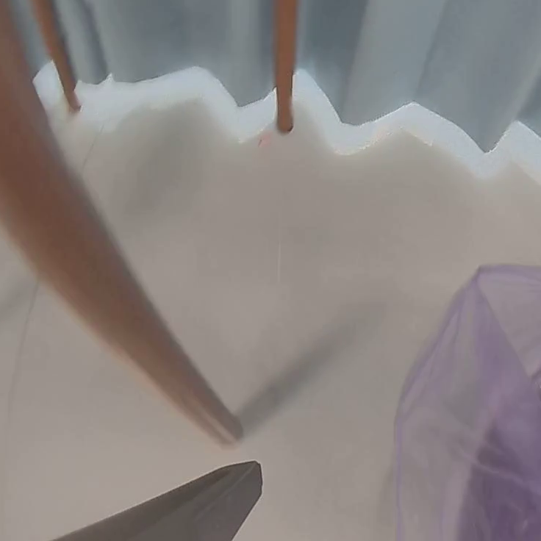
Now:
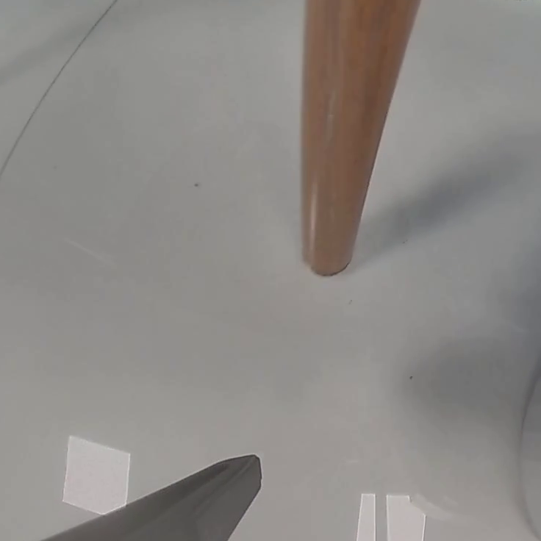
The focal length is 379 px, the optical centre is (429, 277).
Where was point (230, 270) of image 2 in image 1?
[175, 452]
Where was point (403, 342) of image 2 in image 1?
[288, 475]
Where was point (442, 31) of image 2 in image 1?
[286, 226]
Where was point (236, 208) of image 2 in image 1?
[169, 411]
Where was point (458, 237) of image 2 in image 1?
[313, 396]
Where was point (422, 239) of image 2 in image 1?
[289, 404]
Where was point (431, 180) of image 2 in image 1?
[289, 360]
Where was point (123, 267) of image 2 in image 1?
[111, 461]
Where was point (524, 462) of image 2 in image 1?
[386, 535]
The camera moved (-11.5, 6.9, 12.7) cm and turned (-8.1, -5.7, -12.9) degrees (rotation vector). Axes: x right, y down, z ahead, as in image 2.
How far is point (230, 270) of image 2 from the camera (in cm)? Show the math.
Match in image 1: (175, 452)
Lens distortion: too large to triangulate
Depth by eye ≈ 20.0 cm
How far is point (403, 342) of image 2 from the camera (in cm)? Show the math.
Match in image 1: (288, 475)
Lens distortion: too large to triangulate
Depth by eye ≈ 21.9 cm
